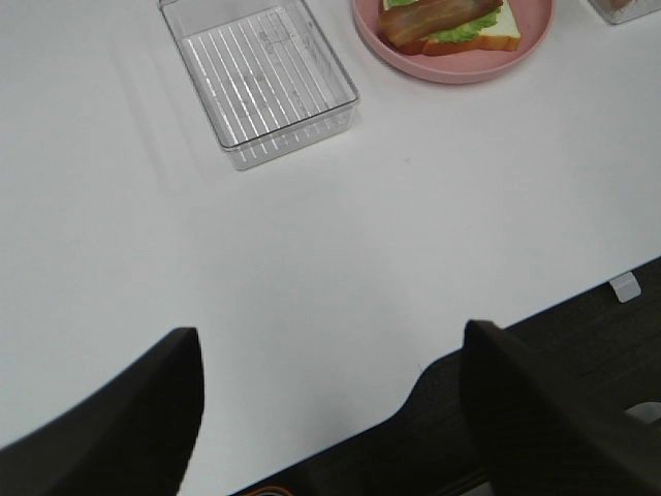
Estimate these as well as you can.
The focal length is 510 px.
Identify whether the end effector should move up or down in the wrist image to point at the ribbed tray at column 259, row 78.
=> up
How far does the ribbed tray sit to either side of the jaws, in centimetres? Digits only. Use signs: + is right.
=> -6.4
